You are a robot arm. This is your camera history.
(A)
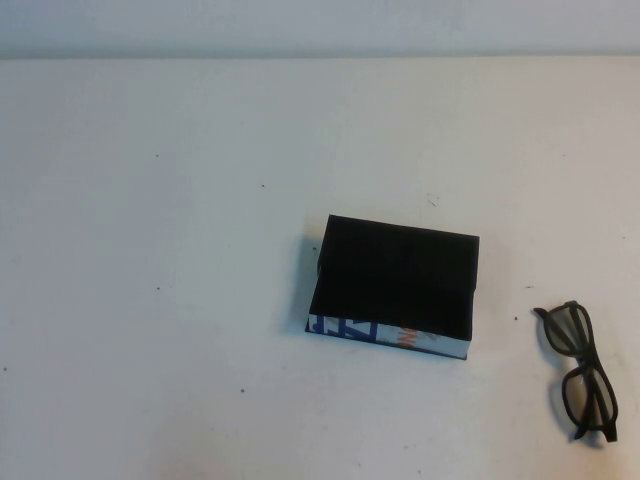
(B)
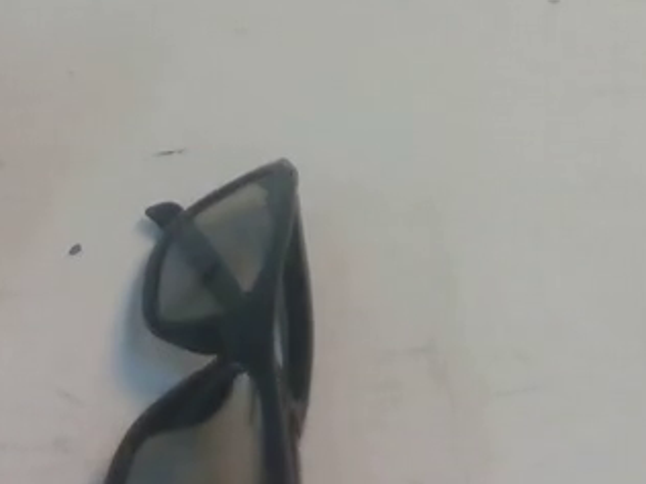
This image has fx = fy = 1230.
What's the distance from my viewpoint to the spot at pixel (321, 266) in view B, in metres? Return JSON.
{"estimate_m": 0.330}
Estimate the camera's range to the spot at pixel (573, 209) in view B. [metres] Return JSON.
{"estimate_m": 0.342}
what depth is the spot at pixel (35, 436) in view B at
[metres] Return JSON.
{"estimate_m": 0.293}
